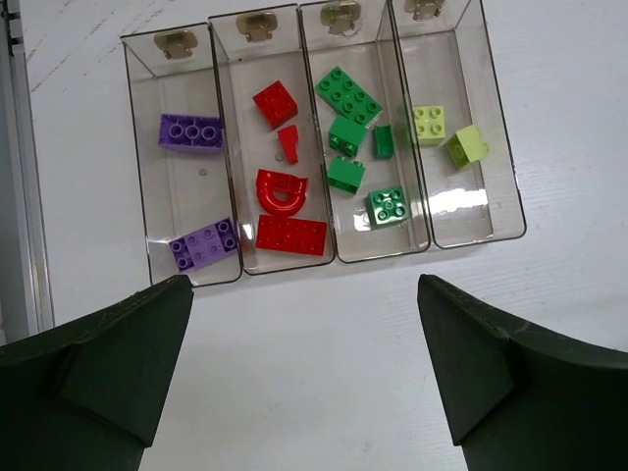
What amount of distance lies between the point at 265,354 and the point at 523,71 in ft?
1.255

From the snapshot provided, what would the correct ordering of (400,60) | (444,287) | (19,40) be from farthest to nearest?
(19,40) → (400,60) → (444,287)

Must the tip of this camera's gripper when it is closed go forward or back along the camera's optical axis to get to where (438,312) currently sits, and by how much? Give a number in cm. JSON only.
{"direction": "back", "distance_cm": 2.3}

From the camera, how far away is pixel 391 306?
0.369 metres

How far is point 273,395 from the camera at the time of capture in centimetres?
36.5

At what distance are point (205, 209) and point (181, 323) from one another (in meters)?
0.255

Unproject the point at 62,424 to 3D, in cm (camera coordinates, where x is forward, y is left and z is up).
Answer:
(7.7, 5.2, -3.7)

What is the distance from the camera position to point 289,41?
376mm

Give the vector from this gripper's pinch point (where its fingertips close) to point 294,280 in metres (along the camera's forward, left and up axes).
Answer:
(0.224, 0.016, -0.022)

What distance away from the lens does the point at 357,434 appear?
360mm

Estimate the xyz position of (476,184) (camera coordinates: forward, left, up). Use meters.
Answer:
(0.377, -0.157, 0.055)

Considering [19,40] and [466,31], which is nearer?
[466,31]

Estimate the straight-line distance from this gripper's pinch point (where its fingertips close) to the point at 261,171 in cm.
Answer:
23.0

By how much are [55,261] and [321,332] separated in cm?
27.5

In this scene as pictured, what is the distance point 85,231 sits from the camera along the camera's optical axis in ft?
1.259

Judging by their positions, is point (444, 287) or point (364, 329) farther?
point (364, 329)

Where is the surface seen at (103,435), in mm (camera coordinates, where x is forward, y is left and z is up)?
(91, 51, -47)

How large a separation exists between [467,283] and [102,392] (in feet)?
1.117

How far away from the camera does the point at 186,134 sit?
0.363 m

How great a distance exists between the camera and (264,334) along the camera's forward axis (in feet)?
1.214

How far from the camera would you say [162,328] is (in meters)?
0.125

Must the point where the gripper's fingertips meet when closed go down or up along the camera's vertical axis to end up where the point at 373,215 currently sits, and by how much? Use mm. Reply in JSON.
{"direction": "up", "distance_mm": 40}

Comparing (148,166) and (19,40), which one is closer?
(148,166)

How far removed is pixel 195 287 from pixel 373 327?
17.7 centimetres

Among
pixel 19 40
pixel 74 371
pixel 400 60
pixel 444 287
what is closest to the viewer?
pixel 74 371

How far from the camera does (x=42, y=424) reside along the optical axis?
72mm

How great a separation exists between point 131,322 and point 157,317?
16 mm
